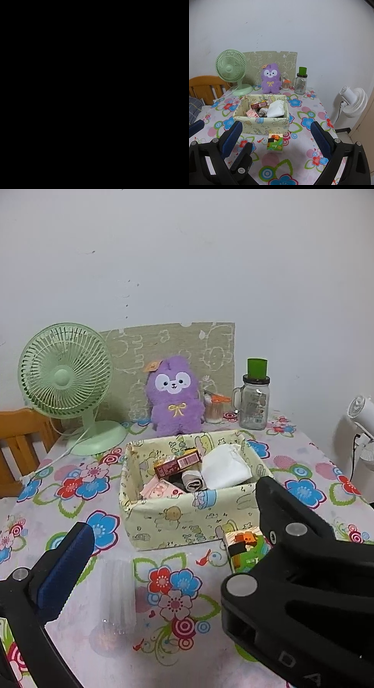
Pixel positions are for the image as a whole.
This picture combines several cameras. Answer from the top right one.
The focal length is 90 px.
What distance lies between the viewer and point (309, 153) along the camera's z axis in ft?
0.797

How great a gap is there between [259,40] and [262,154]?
696mm

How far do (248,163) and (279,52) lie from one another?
0.664 metres

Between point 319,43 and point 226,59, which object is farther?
point 319,43

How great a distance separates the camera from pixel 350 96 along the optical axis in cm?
55.5

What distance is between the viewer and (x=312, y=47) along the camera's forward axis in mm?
581

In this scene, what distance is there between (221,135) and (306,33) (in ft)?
2.665

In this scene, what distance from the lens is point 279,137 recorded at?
28.3cm

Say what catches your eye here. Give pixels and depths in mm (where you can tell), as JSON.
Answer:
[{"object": "purple plush toy", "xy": [270, 79], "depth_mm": 587}, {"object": "red-brown carton", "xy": [260, 105], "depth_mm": 354}, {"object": "small tissue pack", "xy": [275, 143], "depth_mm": 258}, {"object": "green desk fan", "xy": [231, 71], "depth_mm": 447}, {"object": "white floor fan", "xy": [352, 99]}, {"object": "green lid", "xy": [302, 71], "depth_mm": 545}]

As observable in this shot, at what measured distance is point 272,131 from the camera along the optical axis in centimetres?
29.8

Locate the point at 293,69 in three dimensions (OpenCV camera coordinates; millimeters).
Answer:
(92, -183, 671)

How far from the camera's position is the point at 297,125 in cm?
36.7

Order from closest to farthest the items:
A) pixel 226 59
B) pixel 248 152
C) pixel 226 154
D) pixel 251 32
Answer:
1. pixel 226 154
2. pixel 248 152
3. pixel 226 59
4. pixel 251 32

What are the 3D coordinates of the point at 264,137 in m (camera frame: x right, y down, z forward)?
(-0.065, 0.175, 0.305)

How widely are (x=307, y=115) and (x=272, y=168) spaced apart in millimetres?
306

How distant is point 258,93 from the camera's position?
24.22 inches

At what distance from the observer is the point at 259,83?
2.400 ft

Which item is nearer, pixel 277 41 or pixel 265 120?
pixel 265 120
